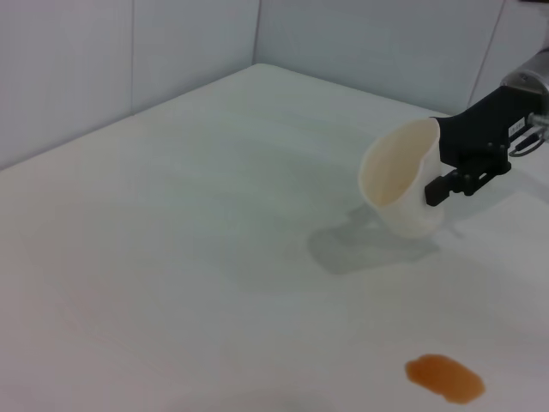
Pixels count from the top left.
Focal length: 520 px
From where this photo was taken, how far away is the point at [66, 261]? Answer: 15.5 inches
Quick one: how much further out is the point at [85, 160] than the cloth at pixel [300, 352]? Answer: not in this picture
Say how far the point at [386, 342] is from the stain at pixel [445, 378]. Answer: 1.8 inches
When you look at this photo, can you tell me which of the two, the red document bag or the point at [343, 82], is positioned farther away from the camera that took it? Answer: red document bag not found
